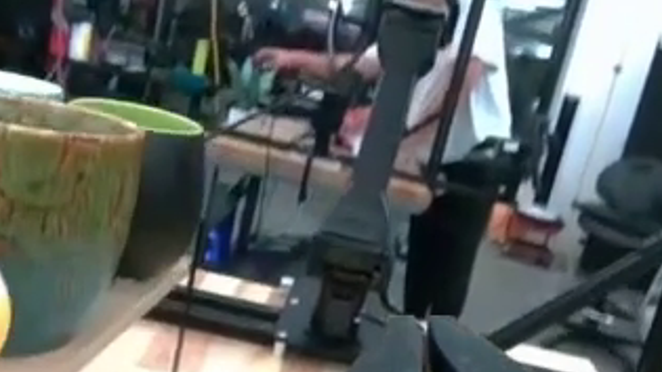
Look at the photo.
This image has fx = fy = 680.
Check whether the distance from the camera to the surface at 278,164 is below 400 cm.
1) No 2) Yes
2)
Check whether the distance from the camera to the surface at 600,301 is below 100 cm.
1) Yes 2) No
1)
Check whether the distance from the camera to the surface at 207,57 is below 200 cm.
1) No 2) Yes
1)
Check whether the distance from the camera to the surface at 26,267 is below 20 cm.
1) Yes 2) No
2)
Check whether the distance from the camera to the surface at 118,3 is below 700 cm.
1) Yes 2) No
1)
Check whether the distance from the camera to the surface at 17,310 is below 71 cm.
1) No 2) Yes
2)
